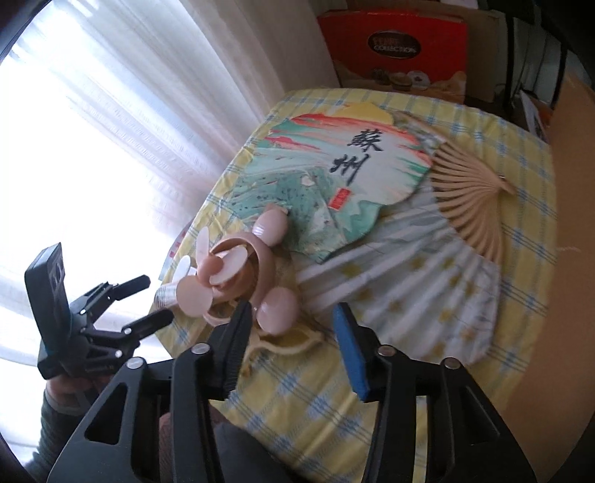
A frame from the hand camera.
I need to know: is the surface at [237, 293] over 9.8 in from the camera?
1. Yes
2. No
2
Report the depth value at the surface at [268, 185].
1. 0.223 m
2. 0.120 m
1
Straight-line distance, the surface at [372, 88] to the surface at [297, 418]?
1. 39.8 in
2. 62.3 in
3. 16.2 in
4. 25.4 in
4
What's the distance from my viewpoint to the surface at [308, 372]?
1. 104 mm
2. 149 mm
2
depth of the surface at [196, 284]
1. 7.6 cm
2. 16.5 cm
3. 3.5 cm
2
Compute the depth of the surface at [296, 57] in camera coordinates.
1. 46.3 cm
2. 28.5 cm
2
